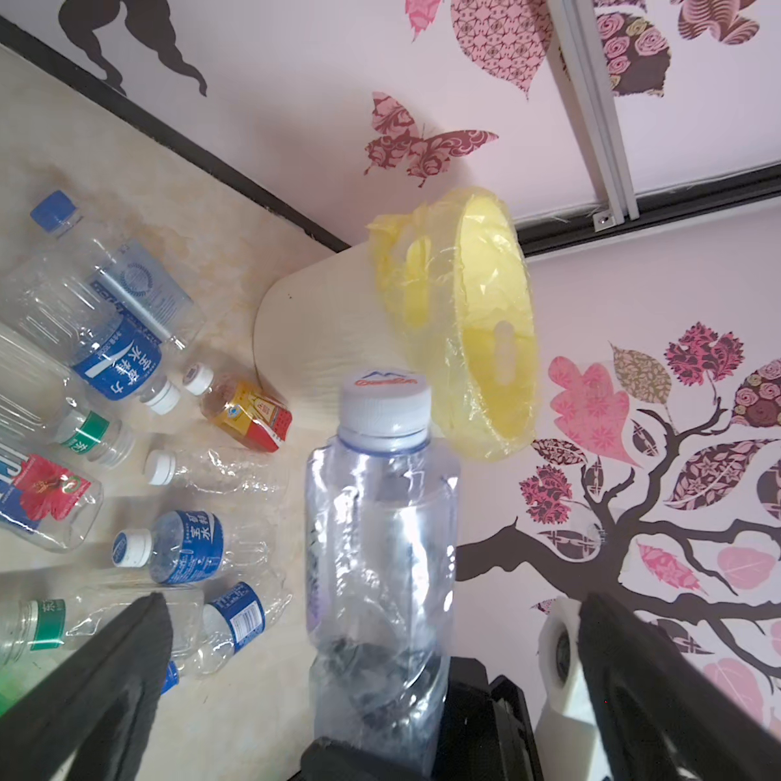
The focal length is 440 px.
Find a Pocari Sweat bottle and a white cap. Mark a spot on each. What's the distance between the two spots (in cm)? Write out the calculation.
Pocari Sweat bottle: at (383, 476), depth ~ 13.8 cm
White cap: at (387, 397), depth ~ 13.9 cm
Difference across the image ~ 2.3 cm
Depth difference = 13.9 - 13.8 = 0.1 cm
Straight-line distance = sqrt(difference across the image**2 + depth difference**2) = sqrt(2.3**2 + 0.1**2) = 2.3 cm
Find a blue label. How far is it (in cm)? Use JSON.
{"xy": [240, 608], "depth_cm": 46.5}
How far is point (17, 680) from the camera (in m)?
0.350
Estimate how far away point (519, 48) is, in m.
0.447
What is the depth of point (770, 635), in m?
0.521
